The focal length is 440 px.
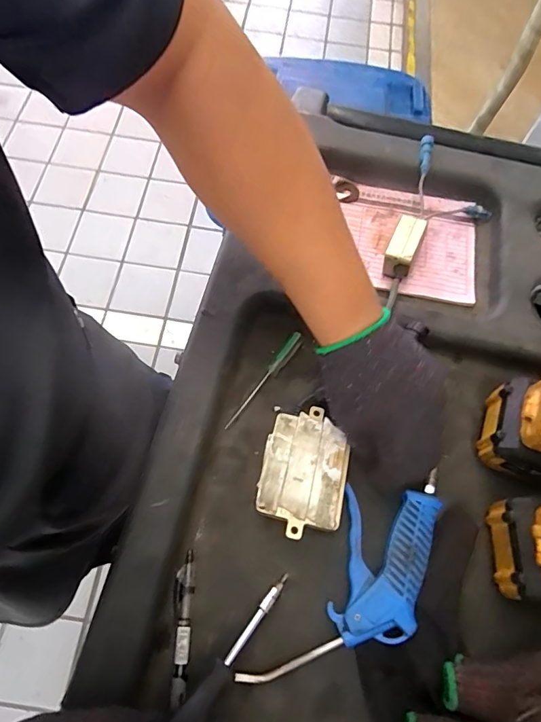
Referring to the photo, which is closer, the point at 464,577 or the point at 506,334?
the point at 464,577

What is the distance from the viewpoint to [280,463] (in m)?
0.375

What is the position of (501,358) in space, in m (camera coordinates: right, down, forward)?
(0.230, -0.001, 0.443)

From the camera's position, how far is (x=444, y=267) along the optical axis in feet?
1.654

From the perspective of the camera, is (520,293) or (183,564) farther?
(520,293)

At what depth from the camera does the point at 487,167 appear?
1.762 feet

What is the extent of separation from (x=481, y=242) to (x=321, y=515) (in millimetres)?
374

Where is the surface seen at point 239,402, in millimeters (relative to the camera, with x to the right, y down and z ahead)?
(-30, 41, 419)

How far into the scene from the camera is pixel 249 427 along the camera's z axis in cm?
41.1

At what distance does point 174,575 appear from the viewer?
34.0cm

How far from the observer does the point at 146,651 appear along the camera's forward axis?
330 millimetres

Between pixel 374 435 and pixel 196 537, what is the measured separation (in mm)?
172

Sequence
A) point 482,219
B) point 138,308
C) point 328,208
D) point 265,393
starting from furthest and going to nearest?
point 138,308 → point 482,219 → point 265,393 → point 328,208

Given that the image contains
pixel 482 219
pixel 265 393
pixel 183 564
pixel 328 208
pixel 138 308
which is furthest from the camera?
pixel 138 308

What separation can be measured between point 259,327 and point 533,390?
0.826 feet

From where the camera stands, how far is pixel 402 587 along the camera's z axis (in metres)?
0.339

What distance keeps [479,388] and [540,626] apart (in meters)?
0.209

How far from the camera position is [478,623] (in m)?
0.353

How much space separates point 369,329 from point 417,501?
0.155 metres

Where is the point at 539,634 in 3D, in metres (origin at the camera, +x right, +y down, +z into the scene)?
(0.214, 0.219, 0.344)

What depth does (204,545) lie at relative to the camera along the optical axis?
0.367m

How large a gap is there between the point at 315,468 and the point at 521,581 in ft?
0.573
